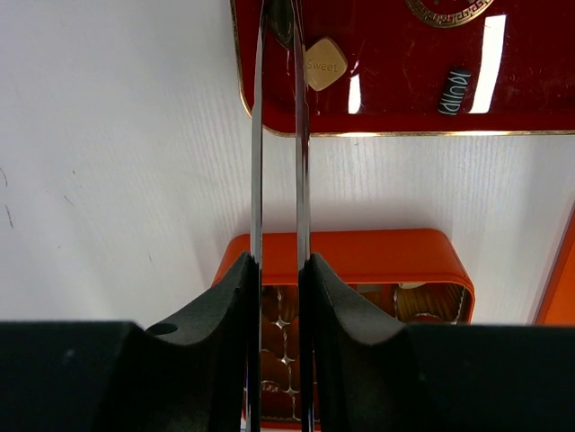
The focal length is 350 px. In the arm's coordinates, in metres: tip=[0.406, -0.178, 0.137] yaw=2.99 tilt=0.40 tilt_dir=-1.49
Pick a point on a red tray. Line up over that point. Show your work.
Red tray: pixel (516, 44)
Going straight down, the gripper lands at: (298, 165)
Error right in the picture ≈ 0.125 m
Error up in the picture ≈ 0.081 m
Picture right, in the arm's axes = (cos(yaw), sin(yaw)) = (cos(2.99), sin(2.99)) = (-0.989, 0.151)
Picture up, in the arm's axes = (-sin(yaw), cos(yaw)) = (-0.151, -0.989)
Move = error right · picture right + error up · picture up = 0.125 · (-0.989, 0.151) + 0.081 · (-0.151, -0.989) = (-0.136, -0.061) m
New position = tip + move = (0.406, -0.178) + (-0.136, -0.061) = (0.270, -0.239) m
Distance to move = √((-0.136)² + (-0.061)²) = 0.149 m
Lined up already (within 0.02 m)? 0.149 ≥ 0.02, so no
